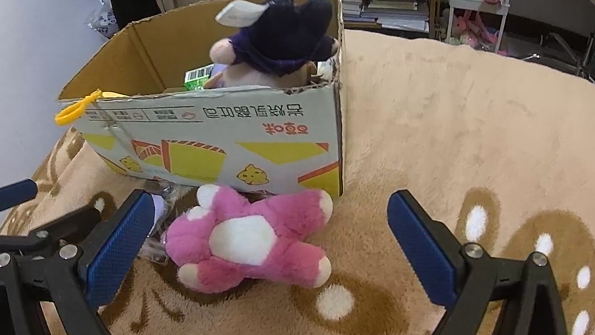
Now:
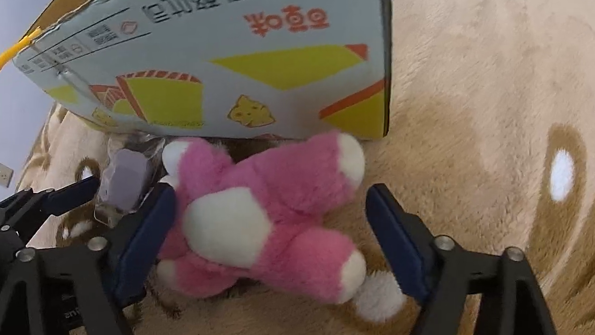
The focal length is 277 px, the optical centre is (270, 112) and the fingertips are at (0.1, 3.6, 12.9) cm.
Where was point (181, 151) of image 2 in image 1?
[215, 190]
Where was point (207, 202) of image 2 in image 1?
[234, 222]
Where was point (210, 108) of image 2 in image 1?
[226, 170]
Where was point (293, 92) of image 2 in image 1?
[283, 166]
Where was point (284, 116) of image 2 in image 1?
[275, 179]
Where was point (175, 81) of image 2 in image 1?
[207, 150]
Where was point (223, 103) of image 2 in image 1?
[236, 168]
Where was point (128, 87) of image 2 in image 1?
[168, 148]
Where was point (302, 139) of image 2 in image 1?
[288, 193]
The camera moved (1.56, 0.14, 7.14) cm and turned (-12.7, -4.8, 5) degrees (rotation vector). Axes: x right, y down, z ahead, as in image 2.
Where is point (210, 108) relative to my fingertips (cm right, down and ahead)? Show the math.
In image 1: (226, 170)
Lens distortion: small
Corrected for the turn = (226, 170) rotated by (12.7, 4.8, -5) degrees = (253, 110)
Disparity in x = 253 - 210 = 43 px
Pixels from centre = 253 - 270 = -17 px
Depth = (focal length · move right - pixels from centre · move ahead) / disparity = (277 · 1.56 - (-17) · 7.14) / 43 = (432.12 - (-121.38)) / 43 = 553.5 / 43 = 12.9 cm
Right of the camera = (x - centre x) · depth / focal length = (210 - 270) · 12.9 / 277 = -2.8 cm
Down from the camera = (y - centre y) · depth / focal length = (108 - 112) · 12.9 / 277 = -0.2 cm
Offset = (right, down, depth) - fingertips = (-2.8, -0.2, 12.9) - (0.1, 3.6, 12.9) = (-2.9, -3.8, 0.0) cm
Between the fingers? no
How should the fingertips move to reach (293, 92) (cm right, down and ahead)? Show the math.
In image 1: (283, 166)
Lens distortion: small
Corrected for the turn = (283, 166) rotated by (12.7, 4.8, -5) degrees = (308, 102)
Disparity in x = 308 - 293 = 15 px
Pixels from centre = 308 - 270 = 38 px
Depth = (focal length · move right - pixels from centre · move ahead) / disparity = (277 · 1.56 - 38 · 7.14) / 15 = (432.12 - 271.32) / 15 = 160.8 / 15 = 10.7 cm
Right of the camera = (x - centre x) · depth / focal length = (293 - 270) · 10.7 / 277 = 0.9 cm
Down from the camera = (y - centre y) · depth / focal length = (92 - 112) · 10.7 / 277 = -0.8 cm
Offset = (right, down, depth) - fingertips = (0.9, -0.8, 10.7) - (0.1, 3.6, 12.9) = (0.8, -4.4, -2.2) cm
Between the fingers? no
